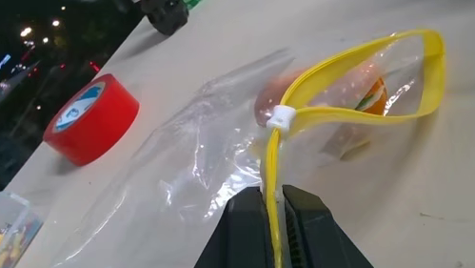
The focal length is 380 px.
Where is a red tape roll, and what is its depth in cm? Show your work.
Pixel: (101, 113)
Endpoints: (61, 152), (125, 89)
Size in pixels = √((125 - 61)² + (152 - 89)²) = 90 px
Actual size ≈ 9.8 cm
Distance = focal length × actual size / size in pixels = 380 × 9.8 / 90 = 41.4 cm
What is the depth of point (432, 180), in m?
0.160
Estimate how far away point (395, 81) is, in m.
0.209
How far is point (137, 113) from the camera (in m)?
0.430
